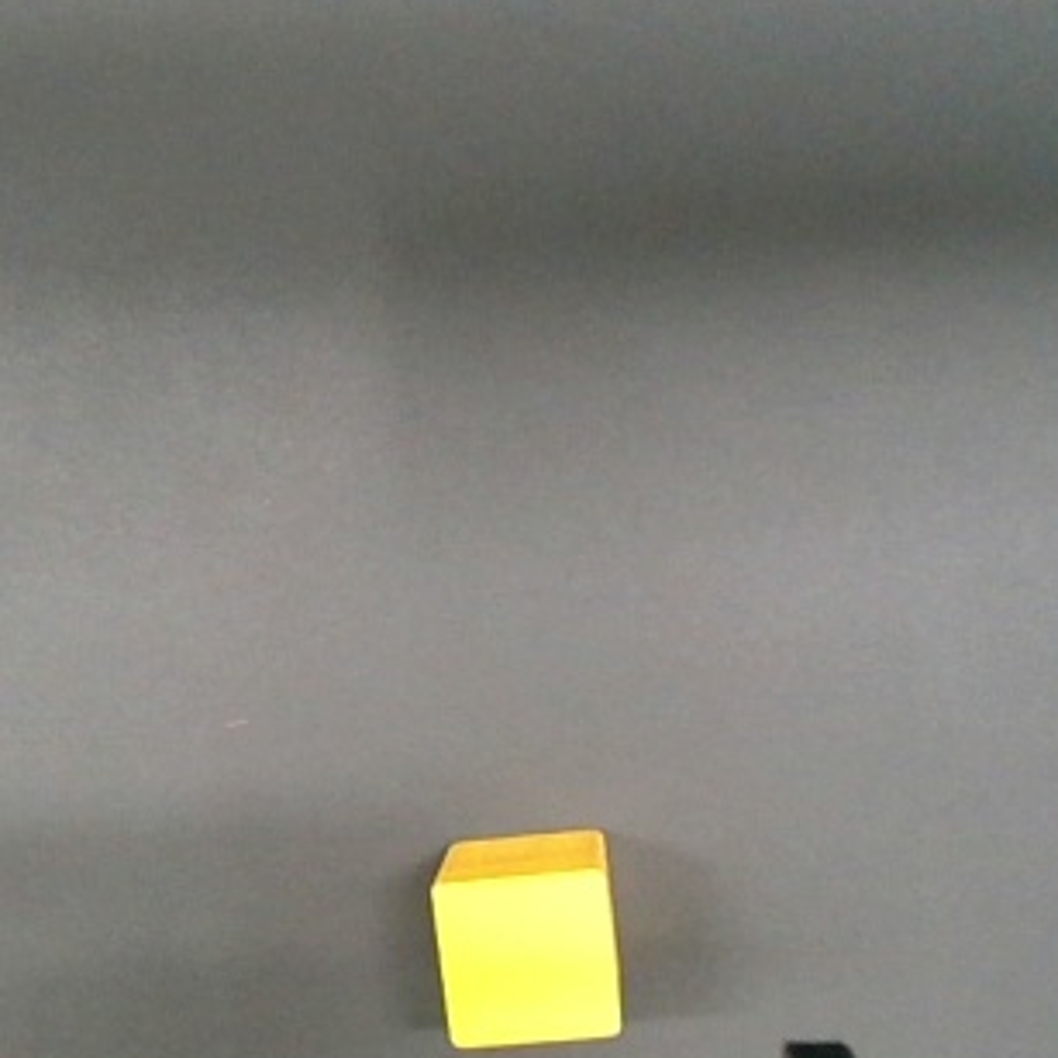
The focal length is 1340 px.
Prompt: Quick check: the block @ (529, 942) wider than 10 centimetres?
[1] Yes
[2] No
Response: 2

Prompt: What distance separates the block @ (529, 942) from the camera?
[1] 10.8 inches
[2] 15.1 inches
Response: 2

